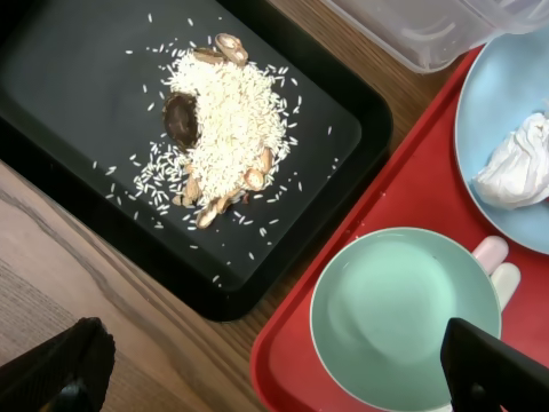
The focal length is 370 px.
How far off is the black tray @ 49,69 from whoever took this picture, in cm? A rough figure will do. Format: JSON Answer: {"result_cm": 27}
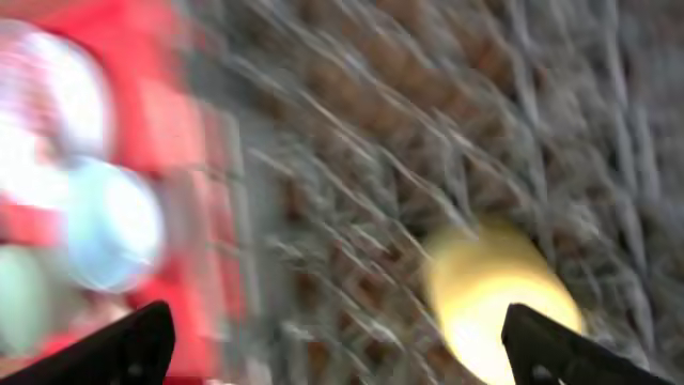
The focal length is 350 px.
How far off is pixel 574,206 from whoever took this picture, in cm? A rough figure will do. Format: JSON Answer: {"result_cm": 23}
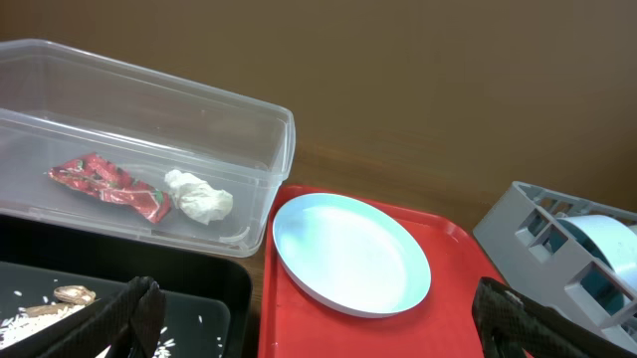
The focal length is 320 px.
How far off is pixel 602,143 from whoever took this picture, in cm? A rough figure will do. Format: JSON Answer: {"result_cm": 63}
